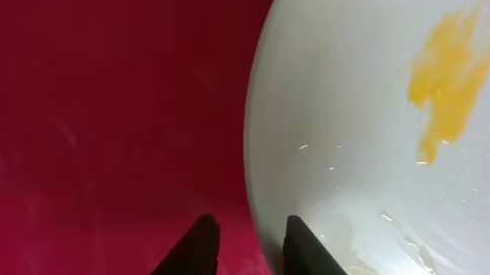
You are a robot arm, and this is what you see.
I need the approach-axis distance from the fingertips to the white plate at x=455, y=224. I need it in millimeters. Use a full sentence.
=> In the gripper's forward direction, the gap from the tips to the white plate at x=455, y=224 measures 15 millimeters.
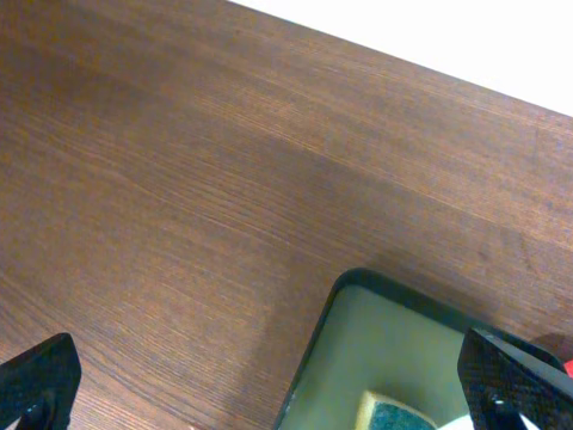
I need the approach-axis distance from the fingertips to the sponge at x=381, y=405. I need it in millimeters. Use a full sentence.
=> In the gripper's forward direction, the gap from the tips to the sponge at x=381, y=405 measures 138 millimeters.
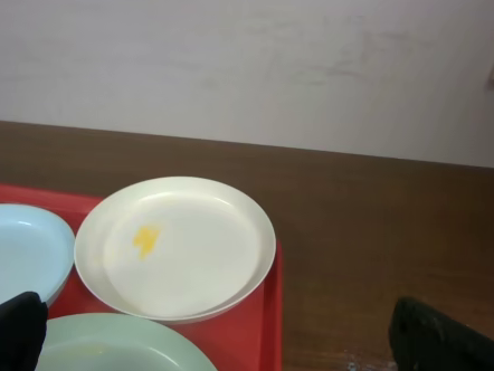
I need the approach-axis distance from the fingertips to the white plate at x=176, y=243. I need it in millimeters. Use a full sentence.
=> In the gripper's forward direction, the gap from the tips to the white plate at x=176, y=243 measures 231 millimeters.
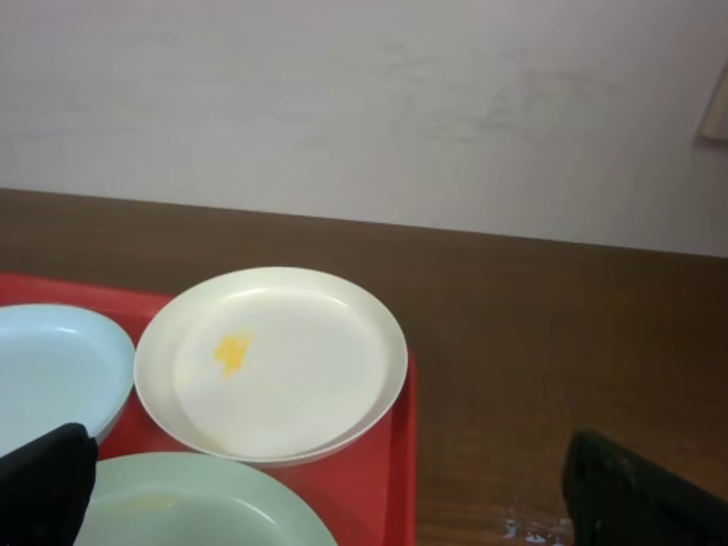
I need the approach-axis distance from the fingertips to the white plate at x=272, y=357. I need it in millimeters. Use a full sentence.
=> In the gripper's forward direction, the gap from the tips to the white plate at x=272, y=357 measures 231 millimeters.
